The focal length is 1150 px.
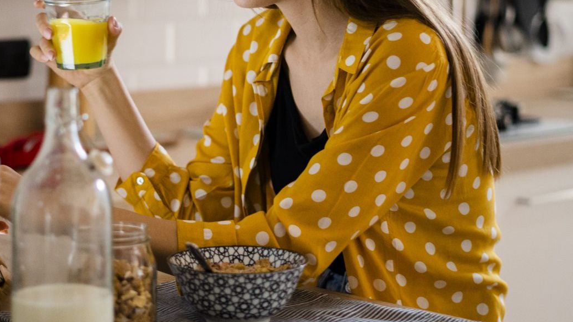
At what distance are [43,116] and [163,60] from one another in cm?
36

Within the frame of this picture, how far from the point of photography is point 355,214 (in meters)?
1.46

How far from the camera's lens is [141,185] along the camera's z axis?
1754 millimetres

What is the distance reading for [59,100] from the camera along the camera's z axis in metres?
1.02

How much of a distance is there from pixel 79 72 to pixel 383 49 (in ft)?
1.49

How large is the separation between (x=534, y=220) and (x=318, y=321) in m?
1.56

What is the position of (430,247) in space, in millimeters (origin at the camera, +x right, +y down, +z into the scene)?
(199, 120, 1615)

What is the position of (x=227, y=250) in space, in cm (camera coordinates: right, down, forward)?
(-7, 11, 139)

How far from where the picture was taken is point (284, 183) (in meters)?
1.74

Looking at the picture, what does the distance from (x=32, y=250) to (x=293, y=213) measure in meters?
0.47

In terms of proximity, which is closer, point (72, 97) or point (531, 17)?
point (72, 97)

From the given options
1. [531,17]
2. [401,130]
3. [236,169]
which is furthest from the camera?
[531,17]

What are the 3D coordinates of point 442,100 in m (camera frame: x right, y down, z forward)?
(0.21, -0.08, 1.58)

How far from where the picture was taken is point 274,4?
5.54ft

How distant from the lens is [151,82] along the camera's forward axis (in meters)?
2.84

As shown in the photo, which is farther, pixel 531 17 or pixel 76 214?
pixel 531 17

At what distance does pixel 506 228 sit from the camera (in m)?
2.70

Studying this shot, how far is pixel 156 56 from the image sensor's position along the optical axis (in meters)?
2.85

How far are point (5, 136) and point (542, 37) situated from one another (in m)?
1.78

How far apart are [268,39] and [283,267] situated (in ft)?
1.96

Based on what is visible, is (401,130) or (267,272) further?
(401,130)

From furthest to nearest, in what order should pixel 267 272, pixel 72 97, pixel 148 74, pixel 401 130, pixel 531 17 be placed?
pixel 531 17
pixel 148 74
pixel 401 130
pixel 267 272
pixel 72 97

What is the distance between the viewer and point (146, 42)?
2.82 metres
